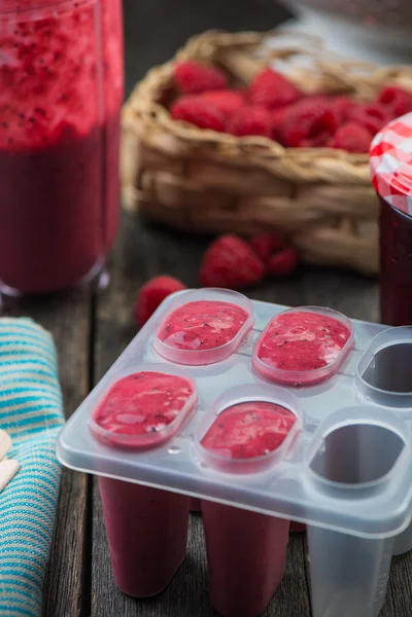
Is the empty popsicle mold cavity near (357, 449) small enough across to fit a 0.08 metres opening? Yes or no?
Yes
